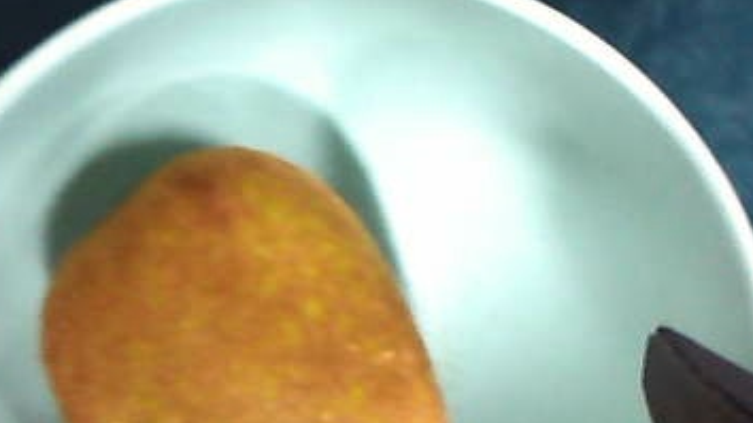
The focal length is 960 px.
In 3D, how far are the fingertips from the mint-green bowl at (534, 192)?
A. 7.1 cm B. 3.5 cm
A
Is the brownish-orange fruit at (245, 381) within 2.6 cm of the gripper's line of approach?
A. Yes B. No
A
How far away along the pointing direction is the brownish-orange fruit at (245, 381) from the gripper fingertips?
1.2 cm
